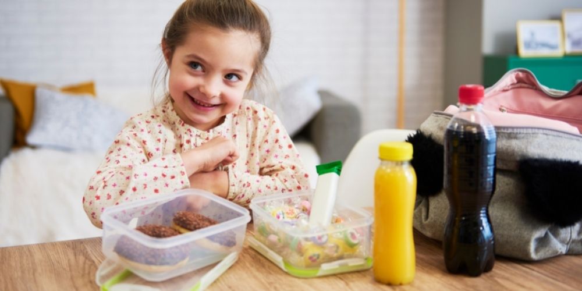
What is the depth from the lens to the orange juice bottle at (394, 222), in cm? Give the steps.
Edges: (395, 141), (393, 285)
Real size parallel to the image plane ≈ 20.9 cm
Apparent size = √((395 − 393)² + (285 − 141)²) = 144 px
Focal length ≈ 610 px
Distance from the camera = focal length × real size ÷ apparent size = 610 × 20.9 ÷ 144 = 88.5 cm
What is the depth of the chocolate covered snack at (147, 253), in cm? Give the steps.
Edges: (114, 246), (187, 252)
Real size parallel to the image plane ≈ 10.6 cm
Apparent size = √((187 − 114)² + (252 − 246)²) = 73 px
Distance from the camera = focal length × real size ÷ apparent size = 610 × 10.6 ÷ 73 = 88.6 cm
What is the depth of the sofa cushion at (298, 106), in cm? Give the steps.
Edges: (274, 110), (318, 85)
Real size parallel to the image plane ≈ 27.0 cm
Apparent size = √((318 − 274)² + (110 − 85)²) = 51 px
Distance from the camera = focal length × real size ÷ apparent size = 610 × 27.0 ÷ 51 = 322.9 cm
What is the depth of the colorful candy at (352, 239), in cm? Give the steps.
Edges: (352, 229), (352, 247)
Real size parallel to the image plane ≈ 2.7 cm
Apparent size = 247 − 229 = 18 px
Distance from the camera = focal length × real size ÷ apparent size = 610 × 2.7 ÷ 18 = 91.5 cm
